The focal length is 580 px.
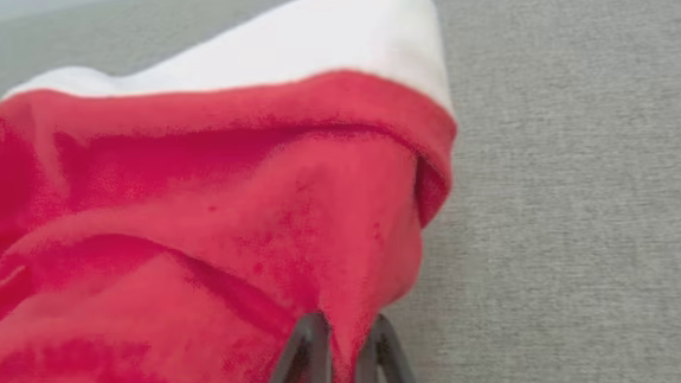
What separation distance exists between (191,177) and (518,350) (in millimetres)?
98

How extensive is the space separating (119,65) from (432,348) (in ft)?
0.721

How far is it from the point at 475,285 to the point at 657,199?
0.208 ft

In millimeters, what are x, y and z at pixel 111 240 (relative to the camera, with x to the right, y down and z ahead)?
(-48, 10, 121)

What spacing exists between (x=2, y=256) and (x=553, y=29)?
215 millimetres

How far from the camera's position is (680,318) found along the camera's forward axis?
5.96 inches

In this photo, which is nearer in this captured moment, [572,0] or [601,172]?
[601,172]

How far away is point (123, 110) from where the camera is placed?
4.69 inches

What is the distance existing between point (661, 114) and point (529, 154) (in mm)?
48

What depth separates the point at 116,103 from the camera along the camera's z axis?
0.395 feet

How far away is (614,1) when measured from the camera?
25.0 centimetres

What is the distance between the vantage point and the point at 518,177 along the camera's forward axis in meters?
0.193

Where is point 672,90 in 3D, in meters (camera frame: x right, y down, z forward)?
(0.117, -0.035, 0.207)

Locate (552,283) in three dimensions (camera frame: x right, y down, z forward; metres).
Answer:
(0.061, 0.027, 0.165)

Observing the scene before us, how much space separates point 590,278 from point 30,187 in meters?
0.149

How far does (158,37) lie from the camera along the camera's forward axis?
31.1 cm

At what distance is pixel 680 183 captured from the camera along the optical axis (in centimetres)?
17.9

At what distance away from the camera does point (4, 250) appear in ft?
0.451

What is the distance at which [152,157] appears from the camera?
122 millimetres
